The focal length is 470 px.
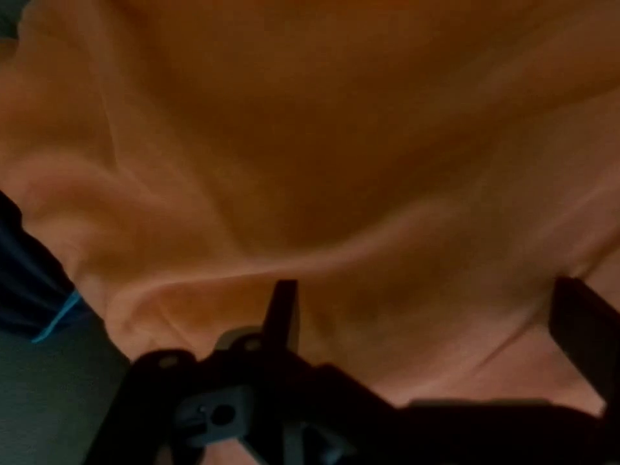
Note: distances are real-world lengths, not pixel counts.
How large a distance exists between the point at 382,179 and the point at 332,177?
18 millimetres

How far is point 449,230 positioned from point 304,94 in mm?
67

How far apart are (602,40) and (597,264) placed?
68 millimetres

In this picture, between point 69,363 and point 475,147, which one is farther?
point 69,363

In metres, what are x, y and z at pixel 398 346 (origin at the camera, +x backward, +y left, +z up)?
(-0.164, -0.031, -0.040)

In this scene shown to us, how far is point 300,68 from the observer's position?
0.158m

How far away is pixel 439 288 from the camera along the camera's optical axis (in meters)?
0.159

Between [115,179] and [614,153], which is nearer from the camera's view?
[614,153]

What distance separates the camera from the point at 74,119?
0.184 metres

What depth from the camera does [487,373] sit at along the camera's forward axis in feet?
0.544

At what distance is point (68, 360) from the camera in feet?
1.563

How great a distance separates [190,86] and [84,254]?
0.253ft

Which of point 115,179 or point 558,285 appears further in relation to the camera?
point 115,179

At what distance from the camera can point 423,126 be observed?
0.500ft

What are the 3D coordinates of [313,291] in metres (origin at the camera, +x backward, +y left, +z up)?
(-0.171, -0.001, -0.021)

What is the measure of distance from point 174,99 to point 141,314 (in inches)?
3.28

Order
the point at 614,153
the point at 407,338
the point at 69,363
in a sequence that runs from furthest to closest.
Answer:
the point at 69,363, the point at 407,338, the point at 614,153

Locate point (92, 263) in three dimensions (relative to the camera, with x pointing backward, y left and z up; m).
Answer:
(-0.187, 0.083, -0.012)

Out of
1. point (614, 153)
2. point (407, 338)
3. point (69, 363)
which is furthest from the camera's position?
point (69, 363)

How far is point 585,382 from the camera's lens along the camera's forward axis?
0.160 m

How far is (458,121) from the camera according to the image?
149 millimetres

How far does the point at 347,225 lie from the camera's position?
0.528 ft
